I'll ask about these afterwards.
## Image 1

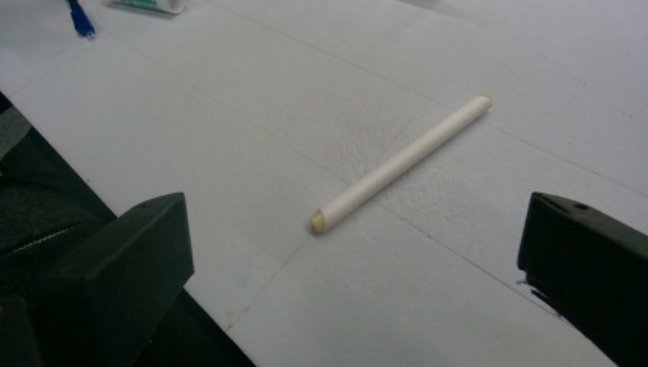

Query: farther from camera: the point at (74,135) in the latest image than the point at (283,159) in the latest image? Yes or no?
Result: Yes
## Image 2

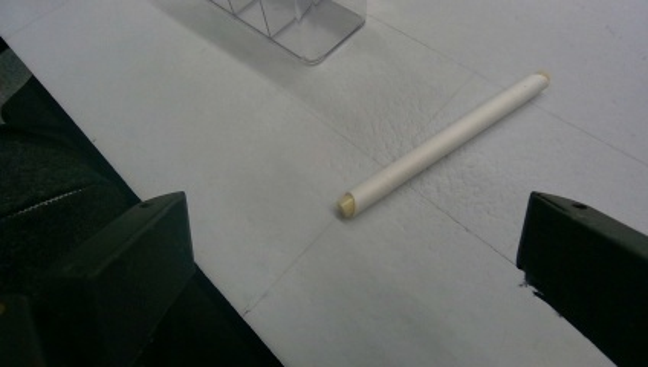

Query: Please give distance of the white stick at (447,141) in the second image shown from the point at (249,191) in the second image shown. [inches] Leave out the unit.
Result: 4.6
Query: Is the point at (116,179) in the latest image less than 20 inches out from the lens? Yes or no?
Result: Yes
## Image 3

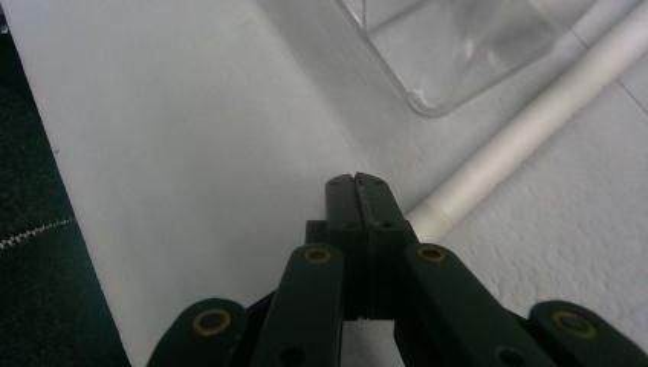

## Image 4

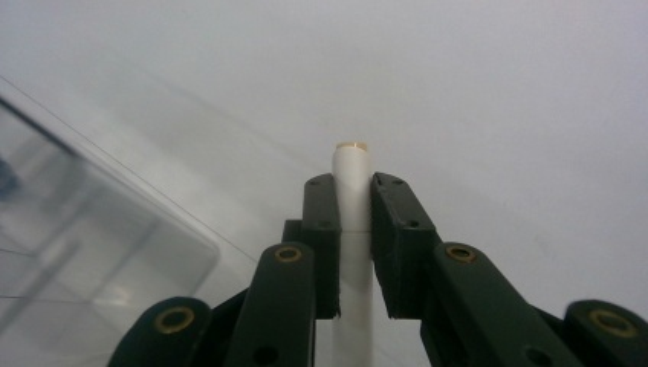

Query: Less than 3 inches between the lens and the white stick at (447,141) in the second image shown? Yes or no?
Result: No
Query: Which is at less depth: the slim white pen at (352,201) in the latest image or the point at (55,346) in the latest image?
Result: slim white pen at (352,201) in the latest image
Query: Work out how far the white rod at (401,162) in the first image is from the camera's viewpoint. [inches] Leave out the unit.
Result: 8.1
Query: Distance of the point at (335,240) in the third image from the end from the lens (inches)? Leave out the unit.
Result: 6.9
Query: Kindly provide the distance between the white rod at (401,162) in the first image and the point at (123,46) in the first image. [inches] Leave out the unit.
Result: 11.4
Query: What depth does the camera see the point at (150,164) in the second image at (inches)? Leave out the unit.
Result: 8.1
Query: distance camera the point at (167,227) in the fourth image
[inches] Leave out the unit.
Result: 7.0
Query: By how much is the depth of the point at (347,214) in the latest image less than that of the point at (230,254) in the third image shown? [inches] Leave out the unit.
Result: 1.2
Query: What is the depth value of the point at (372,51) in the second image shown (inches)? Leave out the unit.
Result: 9.0
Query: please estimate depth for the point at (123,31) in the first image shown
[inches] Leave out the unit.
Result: 13.0
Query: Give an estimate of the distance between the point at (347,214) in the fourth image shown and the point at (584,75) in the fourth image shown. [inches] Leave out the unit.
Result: 8.1
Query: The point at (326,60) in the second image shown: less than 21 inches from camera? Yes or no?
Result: Yes
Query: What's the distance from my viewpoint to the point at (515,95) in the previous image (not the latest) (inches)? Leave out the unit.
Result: 4.7
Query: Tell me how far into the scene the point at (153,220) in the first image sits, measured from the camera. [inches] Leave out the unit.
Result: 2.8
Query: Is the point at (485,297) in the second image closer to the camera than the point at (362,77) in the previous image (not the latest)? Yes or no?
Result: No
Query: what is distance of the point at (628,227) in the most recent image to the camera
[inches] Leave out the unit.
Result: 6.6
